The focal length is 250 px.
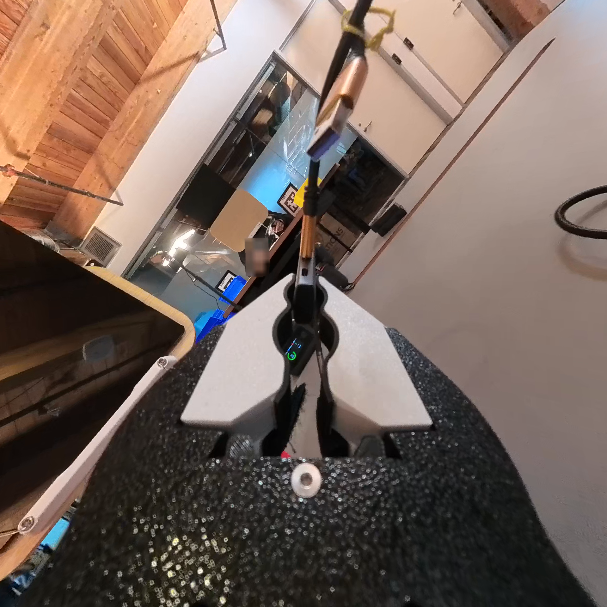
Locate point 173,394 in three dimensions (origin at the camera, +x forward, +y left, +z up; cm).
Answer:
(7.0, 3.6, -2.5)

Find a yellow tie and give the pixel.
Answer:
(375, 43)

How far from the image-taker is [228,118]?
3.401 metres

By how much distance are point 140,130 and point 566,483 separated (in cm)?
445.7

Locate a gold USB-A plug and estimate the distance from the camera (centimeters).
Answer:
(341,98), 7.3 centimeters

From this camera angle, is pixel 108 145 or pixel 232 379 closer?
pixel 232 379

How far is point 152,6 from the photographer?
2.715m

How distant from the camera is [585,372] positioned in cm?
10.6

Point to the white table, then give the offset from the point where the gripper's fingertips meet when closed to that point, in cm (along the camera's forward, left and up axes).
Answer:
(492,295), offset (2.0, -12.8, -1.0)

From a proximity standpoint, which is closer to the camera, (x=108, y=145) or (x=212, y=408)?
(x=212, y=408)

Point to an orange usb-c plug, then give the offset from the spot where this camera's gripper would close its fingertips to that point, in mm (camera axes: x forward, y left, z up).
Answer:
[309,235], offset (-30, -2, 18)

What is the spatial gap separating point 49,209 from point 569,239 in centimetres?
467.4

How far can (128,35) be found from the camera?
8.831 feet

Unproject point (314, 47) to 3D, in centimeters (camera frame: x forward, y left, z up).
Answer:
(336.9, -14.0, 338.1)

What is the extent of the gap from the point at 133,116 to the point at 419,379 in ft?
14.714

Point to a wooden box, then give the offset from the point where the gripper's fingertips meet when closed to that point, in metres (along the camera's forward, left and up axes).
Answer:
(98, 328), offset (0.216, 0.296, -0.052)

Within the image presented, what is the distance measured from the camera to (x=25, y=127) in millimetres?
2123

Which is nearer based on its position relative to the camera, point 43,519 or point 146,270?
point 43,519

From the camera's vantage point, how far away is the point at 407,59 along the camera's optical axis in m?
3.428

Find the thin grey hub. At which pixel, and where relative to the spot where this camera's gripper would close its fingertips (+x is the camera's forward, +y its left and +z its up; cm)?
[306, 274], offset (-3.2, -0.1, -0.2)

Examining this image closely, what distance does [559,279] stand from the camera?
0.462 feet

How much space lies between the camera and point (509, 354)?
5.41 inches

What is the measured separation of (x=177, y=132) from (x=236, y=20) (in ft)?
5.031
